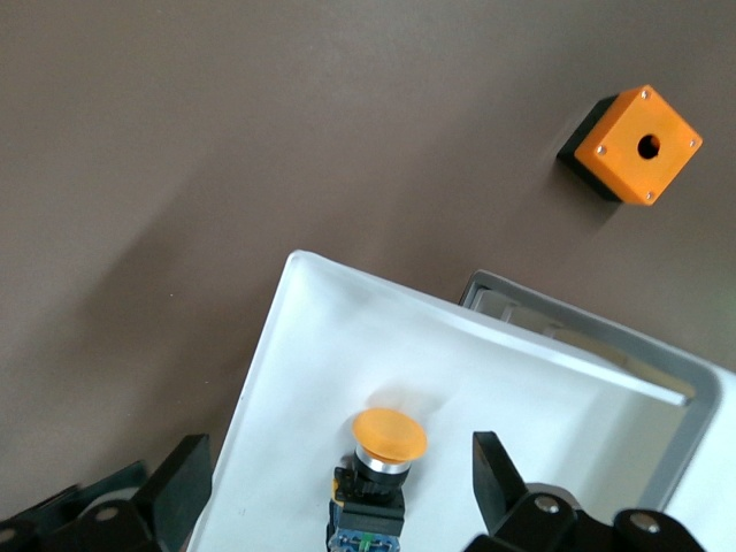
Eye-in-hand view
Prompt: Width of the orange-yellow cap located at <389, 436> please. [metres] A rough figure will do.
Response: 0.04 m

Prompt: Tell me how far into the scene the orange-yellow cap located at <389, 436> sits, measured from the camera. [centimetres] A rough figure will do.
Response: 22 cm

